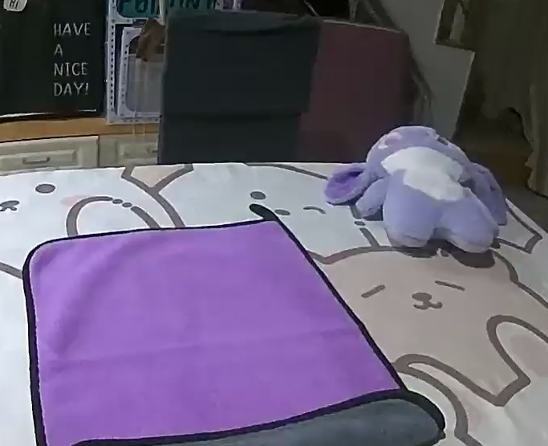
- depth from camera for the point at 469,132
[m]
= 3.049
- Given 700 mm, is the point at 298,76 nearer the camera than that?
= no
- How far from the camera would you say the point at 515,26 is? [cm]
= 305.9
